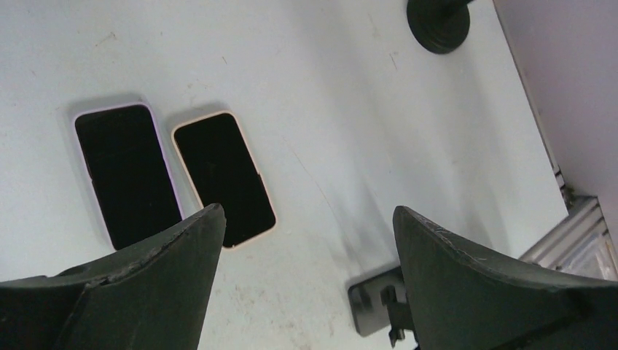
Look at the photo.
* **hand lateral shift for the phone at (125, 163):** 18.7 centimetres to the left
* **the phone at (125, 163) depth estimate:** 31.8 centimetres
